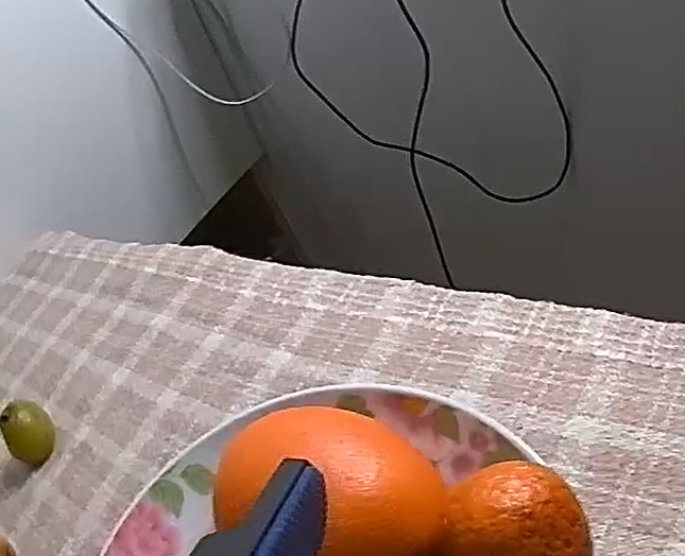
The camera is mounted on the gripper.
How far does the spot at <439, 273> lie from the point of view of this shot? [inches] About 29.7 inches.
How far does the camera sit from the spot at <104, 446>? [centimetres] About 31.3 centimetres.
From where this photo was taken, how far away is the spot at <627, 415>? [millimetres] About 207 millimetres.
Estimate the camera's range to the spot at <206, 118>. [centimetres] About 71.4 centimetres.
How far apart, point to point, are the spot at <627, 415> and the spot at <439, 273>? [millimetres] About 550 millimetres.
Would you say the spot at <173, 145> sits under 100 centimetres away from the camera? Yes.
